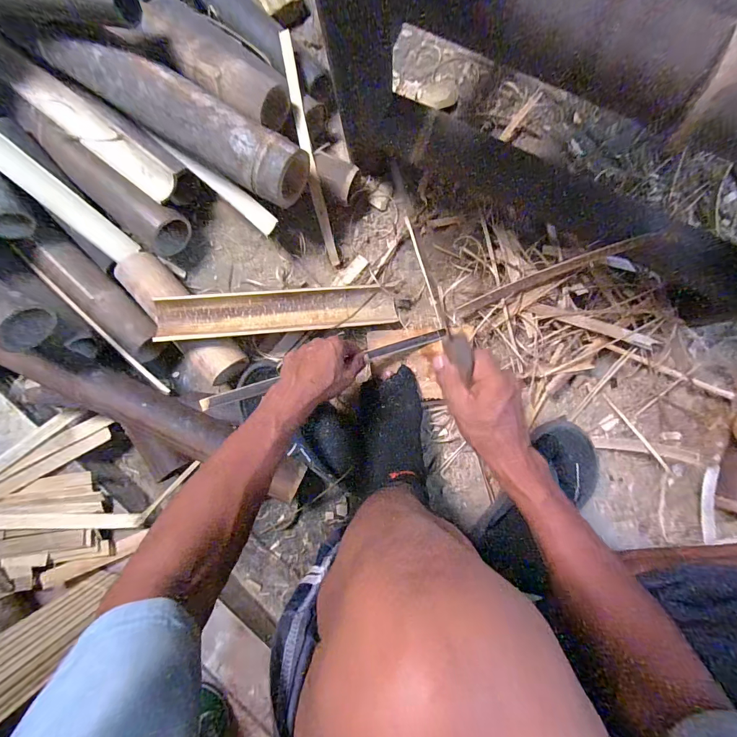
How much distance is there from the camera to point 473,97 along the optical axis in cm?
60.3

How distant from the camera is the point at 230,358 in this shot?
1.916 feet

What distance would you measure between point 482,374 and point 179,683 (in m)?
0.334

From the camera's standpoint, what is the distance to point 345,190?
56.8cm

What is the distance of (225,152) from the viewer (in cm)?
50.5

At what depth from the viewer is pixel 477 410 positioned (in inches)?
14.62

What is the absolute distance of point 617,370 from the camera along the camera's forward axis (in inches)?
23.00

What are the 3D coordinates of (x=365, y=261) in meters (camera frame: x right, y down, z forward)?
(-0.006, -0.185, 0.627)

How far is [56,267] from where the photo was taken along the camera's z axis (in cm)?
57.8

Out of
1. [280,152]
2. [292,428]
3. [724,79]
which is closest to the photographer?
[724,79]

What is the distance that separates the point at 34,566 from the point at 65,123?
686mm

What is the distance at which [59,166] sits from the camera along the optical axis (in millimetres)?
575

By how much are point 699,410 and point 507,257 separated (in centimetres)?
40.0

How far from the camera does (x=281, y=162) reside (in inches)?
19.00

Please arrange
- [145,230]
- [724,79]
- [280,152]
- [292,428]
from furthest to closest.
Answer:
[145,230] → [280,152] → [292,428] → [724,79]

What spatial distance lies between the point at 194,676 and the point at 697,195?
84.3cm

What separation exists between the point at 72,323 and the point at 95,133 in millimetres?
298

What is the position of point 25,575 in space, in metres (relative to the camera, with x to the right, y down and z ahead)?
(-0.529, 0.318, 0.562)

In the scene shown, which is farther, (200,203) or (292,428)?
(200,203)

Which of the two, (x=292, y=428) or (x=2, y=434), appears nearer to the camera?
(x=292, y=428)

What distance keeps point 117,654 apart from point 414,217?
0.625 metres

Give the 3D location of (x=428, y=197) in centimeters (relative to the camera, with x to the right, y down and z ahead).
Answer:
(9.8, -28.2, 60.0)

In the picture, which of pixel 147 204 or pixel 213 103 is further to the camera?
pixel 147 204
